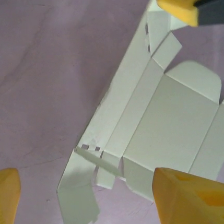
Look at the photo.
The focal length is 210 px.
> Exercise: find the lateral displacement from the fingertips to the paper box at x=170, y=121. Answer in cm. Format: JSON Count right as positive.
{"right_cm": 13.5}
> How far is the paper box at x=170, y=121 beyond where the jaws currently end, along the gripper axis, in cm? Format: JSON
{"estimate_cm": 20.4}
